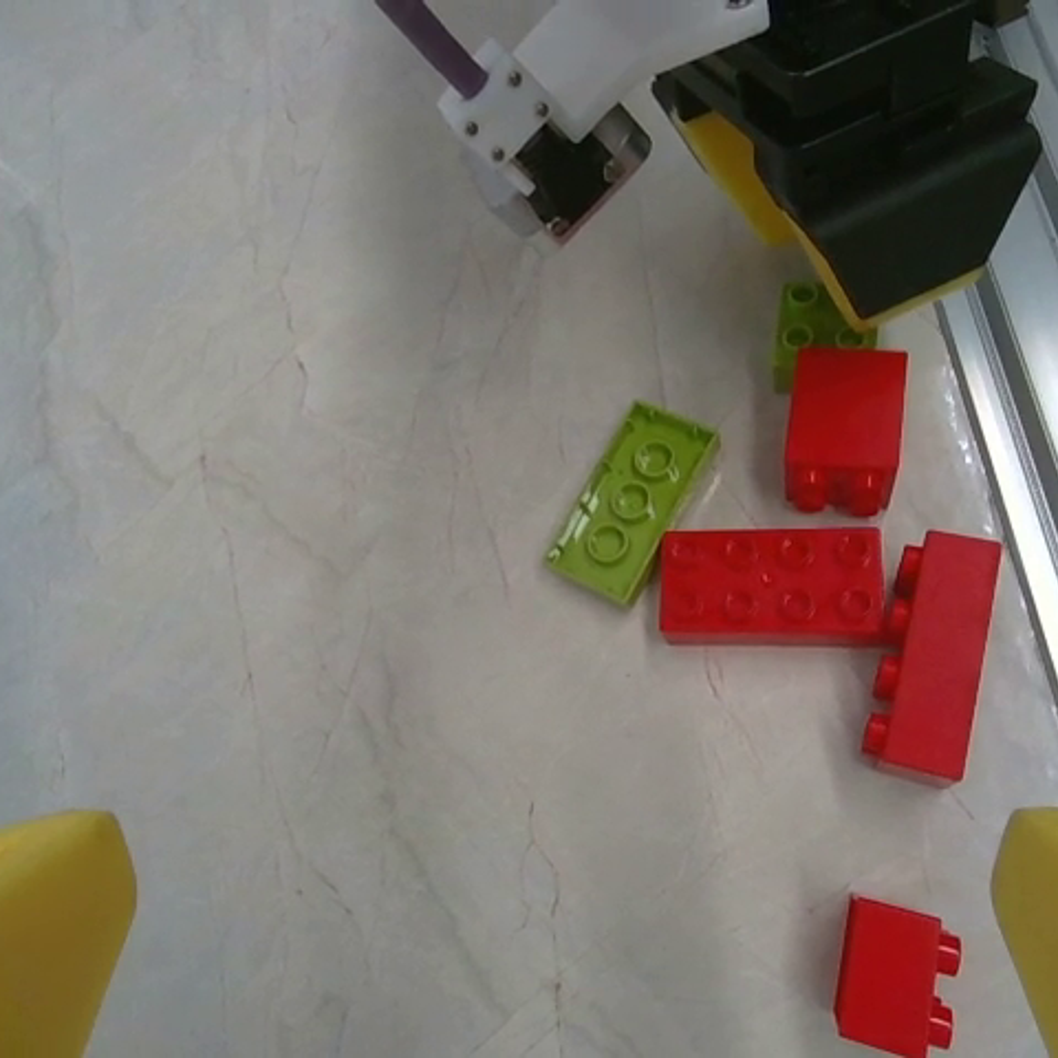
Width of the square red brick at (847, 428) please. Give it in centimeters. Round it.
About 3 centimeters.

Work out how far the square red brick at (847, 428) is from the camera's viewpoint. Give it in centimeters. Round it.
About 25 centimeters.

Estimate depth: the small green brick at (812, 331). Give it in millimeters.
About 278 millimeters.

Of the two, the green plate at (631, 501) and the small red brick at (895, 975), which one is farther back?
The green plate.

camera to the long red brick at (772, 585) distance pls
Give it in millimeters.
About 251 millimeters.

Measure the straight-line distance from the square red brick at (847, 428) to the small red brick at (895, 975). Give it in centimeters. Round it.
About 14 centimeters.

